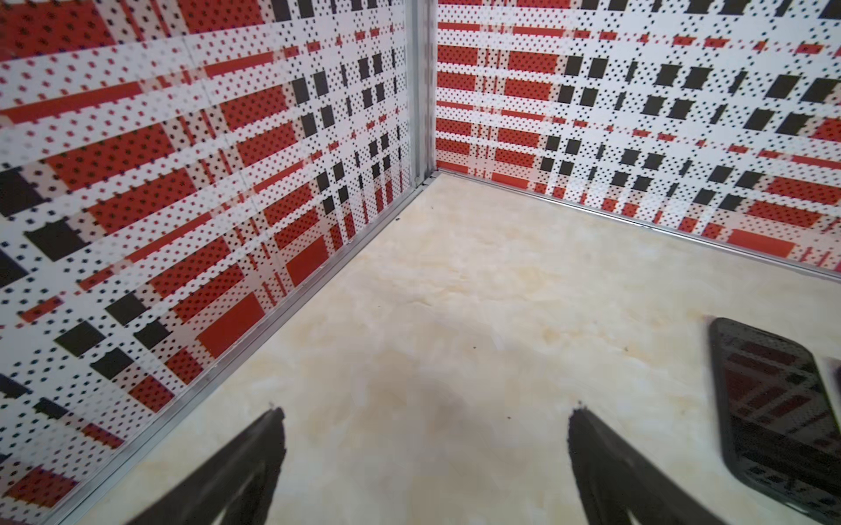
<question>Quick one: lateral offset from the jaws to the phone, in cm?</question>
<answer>29 to the right</answer>
